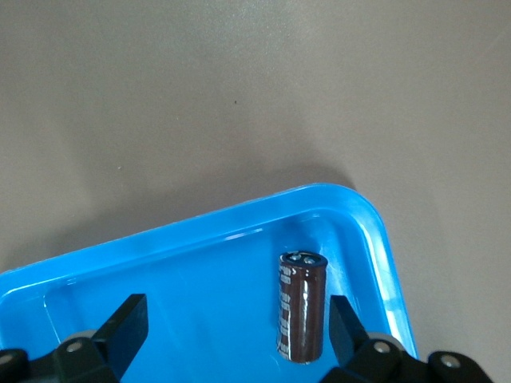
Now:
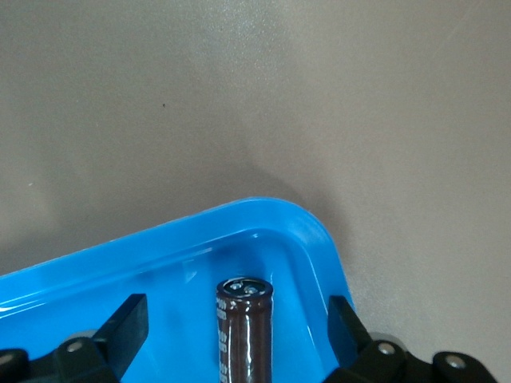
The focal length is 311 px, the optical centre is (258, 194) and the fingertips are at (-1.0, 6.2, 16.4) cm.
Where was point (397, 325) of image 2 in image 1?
[429, 296]
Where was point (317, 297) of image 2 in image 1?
[366, 269]
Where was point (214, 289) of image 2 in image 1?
[278, 258]
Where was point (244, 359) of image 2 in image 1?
[302, 315]
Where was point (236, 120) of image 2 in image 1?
[299, 116]
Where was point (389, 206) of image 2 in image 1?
[428, 193]
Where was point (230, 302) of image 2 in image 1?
[292, 270]
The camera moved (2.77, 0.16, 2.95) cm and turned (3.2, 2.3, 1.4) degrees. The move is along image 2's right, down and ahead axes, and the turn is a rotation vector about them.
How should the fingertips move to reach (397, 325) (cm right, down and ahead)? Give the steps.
Match in image 1: (429, 296)
Lens distortion: small
Corrected for the turn = (429, 296) rotated by (-3.2, -2.3, -1.4) degrees = (419, 309)
Disparity in x = 419 − 397 = 22 px
Pixels from centre = 419 − 258 = 161 px
Depth = (focal length × move right − pixels from centre × move ahead) / disparity = (311 × 2.77 − 161 × 2.95) / 22 = (861.47 − 474.95) / 22 = 386.52 / 22 = 17.6 cm
Right of the camera ≈ 7.9 cm
Down from the camera ≈ 7.5 cm
From the fingertips = (right, down, depth) − fingertips = (7.9, 7.5, 17.6) − (-1.0, 6.2, 16.4) = (8.9, 1.3, 1.2) cm
Would the fingertips close on that exact spot? no
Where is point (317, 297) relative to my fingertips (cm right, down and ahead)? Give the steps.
Match in image 1: (366, 269)
Lens distortion: small
Corrected for the turn = (366, 269) rotated by (-3.2, -2.3, -1.4) degrees = (356, 284)
Disparity in x = 356 − 317 = 39 px
Pixels from centre = 356 − 258 = 98 px
Depth = (focal length × move right − pixels from centre × move ahead) / disparity = (311 × 2.77 − 98 × 2.95) / 39 = (861.47 − 289.1) / 39 = 572.37 / 39 = 14.7 cm
Right of the camera = (x − centre x) × depth / focal length = (317 − 258) × 14.7 / 311 = 2.8 cm
Down from the camera = (y − centre y) × depth / focal length = (297 − 194) × 14.7 / 311 = 4.9 cm
From the fingertips = (right, down, depth) − fingertips = (2.8, 4.9, 14.7) − (-1.0, 6.2, 16.4) = (3.8, -1.3, -1.7) cm
Would the fingertips close on that exact spot? maybe
